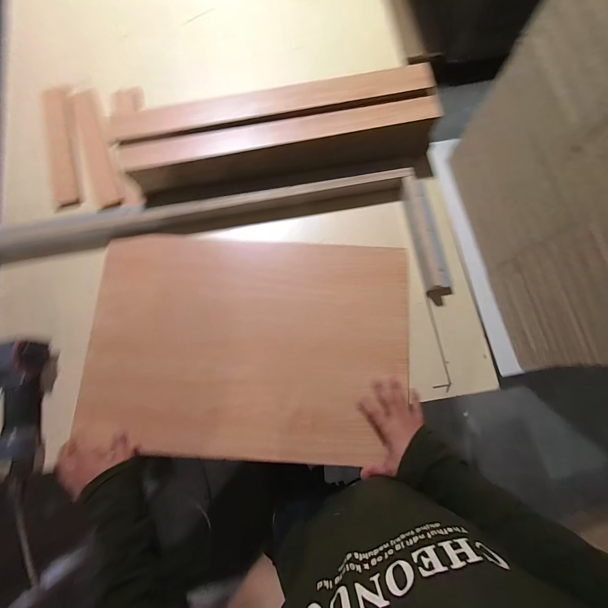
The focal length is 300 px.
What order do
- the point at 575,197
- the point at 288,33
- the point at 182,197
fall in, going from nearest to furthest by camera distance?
1. the point at 182,197
2. the point at 288,33
3. the point at 575,197

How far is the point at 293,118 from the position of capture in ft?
1.882

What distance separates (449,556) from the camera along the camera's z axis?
23.2 cm

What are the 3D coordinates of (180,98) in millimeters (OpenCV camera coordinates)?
(-303, -503, 726)

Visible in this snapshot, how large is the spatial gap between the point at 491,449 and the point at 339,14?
1.608 metres

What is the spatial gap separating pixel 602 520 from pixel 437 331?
1401 mm

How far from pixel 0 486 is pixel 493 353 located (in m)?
1.483

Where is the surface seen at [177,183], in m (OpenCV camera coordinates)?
(-0.251, -0.240, 0.588)

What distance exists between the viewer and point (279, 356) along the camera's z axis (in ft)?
1.803

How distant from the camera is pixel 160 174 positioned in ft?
1.829

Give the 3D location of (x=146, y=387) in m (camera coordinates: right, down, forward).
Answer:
(-0.278, 0.148, 0.524)

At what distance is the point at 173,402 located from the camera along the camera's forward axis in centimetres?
51.7

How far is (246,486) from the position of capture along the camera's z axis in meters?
1.209

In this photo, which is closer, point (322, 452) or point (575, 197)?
point (322, 452)

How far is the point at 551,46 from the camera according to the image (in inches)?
31.16

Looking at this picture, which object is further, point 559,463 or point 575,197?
point 559,463

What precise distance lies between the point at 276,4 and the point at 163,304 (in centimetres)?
77.1

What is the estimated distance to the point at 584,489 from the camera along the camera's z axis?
123.3cm

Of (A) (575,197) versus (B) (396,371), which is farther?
(A) (575,197)

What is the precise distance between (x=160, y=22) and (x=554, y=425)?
1.955 meters

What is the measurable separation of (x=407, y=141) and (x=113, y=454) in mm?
745

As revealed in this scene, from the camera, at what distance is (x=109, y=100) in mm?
649

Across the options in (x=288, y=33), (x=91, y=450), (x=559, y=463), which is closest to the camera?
(x=91, y=450)
